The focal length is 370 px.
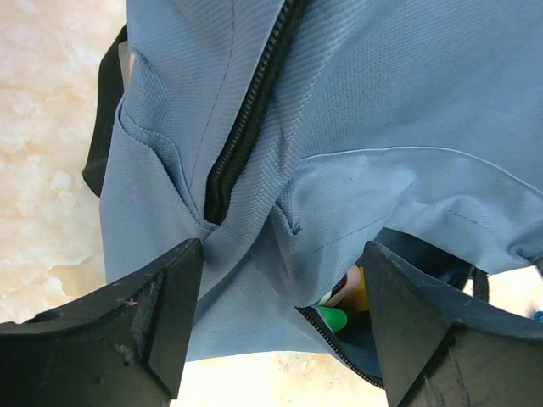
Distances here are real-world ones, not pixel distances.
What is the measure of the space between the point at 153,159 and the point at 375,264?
0.09 metres

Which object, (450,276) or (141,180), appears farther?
(450,276)

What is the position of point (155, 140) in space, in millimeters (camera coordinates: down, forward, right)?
(-24, 138, -43)

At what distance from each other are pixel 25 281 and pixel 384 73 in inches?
11.15

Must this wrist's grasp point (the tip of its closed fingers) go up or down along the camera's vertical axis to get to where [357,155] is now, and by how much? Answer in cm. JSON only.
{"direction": "up", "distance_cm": 4.1}

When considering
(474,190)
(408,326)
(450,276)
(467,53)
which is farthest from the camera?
(450,276)

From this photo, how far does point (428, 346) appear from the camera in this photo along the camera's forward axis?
0.261ft

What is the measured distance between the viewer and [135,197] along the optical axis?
156 millimetres

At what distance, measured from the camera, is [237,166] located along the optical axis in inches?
4.54

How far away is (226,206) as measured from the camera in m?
0.13

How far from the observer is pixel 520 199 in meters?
0.20

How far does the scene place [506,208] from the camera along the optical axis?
0.21 metres

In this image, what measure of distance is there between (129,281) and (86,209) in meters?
0.23

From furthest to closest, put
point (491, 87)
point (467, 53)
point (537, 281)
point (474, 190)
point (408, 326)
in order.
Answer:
point (537, 281), point (474, 190), point (491, 87), point (467, 53), point (408, 326)

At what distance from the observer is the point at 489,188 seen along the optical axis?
0.20 meters

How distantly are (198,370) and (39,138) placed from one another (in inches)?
9.12

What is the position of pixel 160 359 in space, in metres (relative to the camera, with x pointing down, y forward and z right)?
(0.043, 0.101, -0.030)

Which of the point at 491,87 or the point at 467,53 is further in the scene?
the point at 491,87

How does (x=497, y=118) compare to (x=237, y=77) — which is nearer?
(x=237, y=77)

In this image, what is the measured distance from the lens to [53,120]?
0.31 m

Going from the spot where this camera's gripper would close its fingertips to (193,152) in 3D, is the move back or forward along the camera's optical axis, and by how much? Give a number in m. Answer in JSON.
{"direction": "back", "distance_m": 0.023}

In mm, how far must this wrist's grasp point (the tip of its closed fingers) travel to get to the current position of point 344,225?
39

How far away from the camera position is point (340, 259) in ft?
0.56

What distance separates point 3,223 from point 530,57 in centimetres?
34.1

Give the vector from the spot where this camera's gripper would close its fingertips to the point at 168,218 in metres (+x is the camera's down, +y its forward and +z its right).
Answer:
(-0.013, 0.001, -0.046)

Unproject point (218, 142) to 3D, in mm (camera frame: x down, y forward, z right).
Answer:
(-19, 111, -16)

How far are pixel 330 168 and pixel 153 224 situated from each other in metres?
0.08
